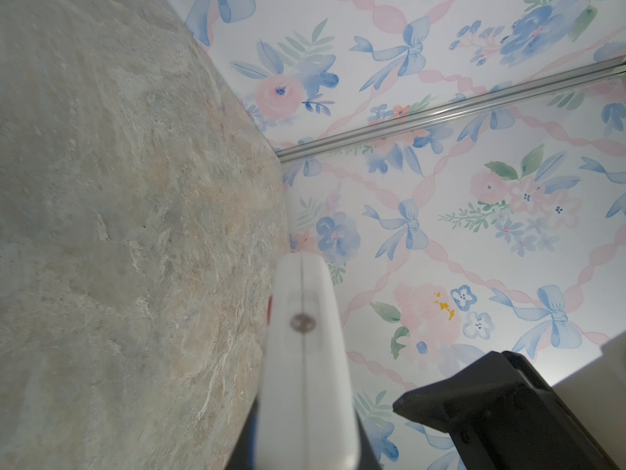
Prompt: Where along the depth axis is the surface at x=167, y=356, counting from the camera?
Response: 10.2 inches

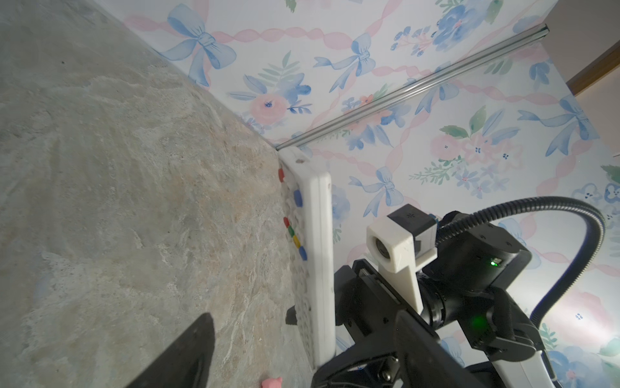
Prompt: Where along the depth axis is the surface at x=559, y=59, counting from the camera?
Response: 26.1 inches

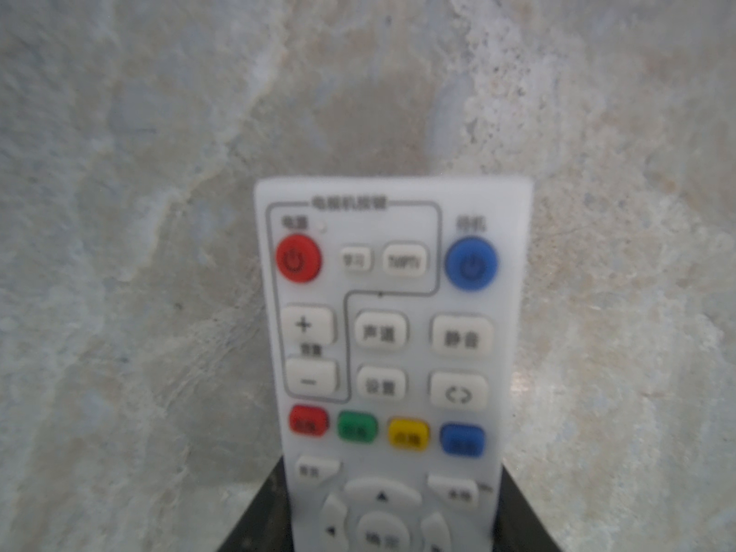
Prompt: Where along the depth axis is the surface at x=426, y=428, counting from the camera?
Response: 2.3 inches

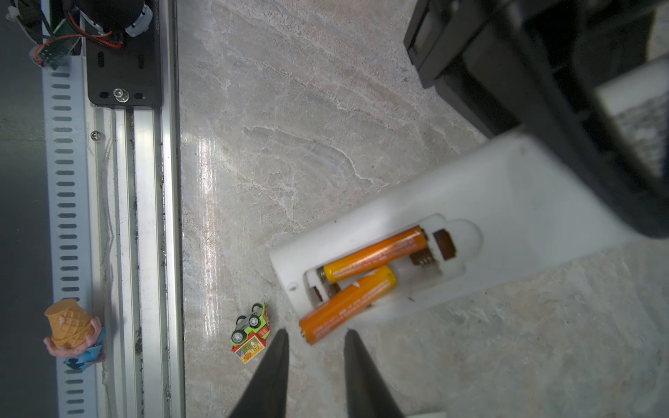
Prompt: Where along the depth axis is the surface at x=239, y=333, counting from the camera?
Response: 9.9 inches

